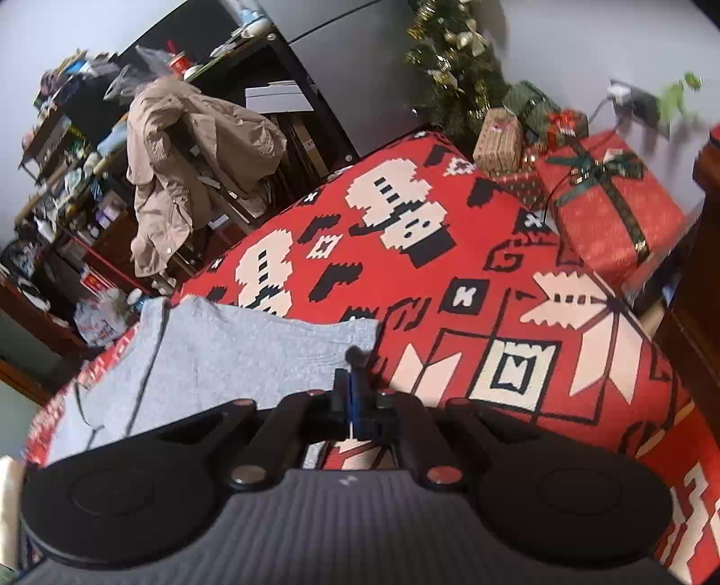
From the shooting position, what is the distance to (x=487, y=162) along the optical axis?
0.754 m

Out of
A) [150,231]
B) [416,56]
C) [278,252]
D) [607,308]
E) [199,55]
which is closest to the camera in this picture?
[607,308]

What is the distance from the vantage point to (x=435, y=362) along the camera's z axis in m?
0.156

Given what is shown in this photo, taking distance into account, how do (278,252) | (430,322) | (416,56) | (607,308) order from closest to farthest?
(607,308) < (430,322) < (278,252) < (416,56)

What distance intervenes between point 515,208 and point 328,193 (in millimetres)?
180

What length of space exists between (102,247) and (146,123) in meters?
1.220

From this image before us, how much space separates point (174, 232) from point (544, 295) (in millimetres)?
926

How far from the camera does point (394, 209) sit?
0.244 m

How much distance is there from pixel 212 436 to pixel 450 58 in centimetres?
117.9

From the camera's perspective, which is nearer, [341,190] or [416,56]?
[341,190]

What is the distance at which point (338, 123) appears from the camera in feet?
4.174

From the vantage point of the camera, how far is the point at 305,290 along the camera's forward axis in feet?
0.787

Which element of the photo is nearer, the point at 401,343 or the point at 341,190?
the point at 401,343

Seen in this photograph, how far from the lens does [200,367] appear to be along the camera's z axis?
0.796 feet

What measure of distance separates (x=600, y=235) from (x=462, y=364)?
480 millimetres

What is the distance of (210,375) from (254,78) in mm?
1334

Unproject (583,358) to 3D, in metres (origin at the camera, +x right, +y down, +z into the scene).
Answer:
(0.103, 0.026, 0.118)

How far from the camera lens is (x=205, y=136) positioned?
77.0 centimetres

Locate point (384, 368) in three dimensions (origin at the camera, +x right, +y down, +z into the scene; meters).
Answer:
(0.018, 0.036, 0.170)

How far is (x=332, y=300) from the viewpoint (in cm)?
21.9

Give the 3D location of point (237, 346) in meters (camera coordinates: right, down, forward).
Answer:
(-0.081, 0.036, 0.235)

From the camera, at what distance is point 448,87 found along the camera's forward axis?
36.62 inches

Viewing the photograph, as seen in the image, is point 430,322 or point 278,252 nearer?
point 430,322
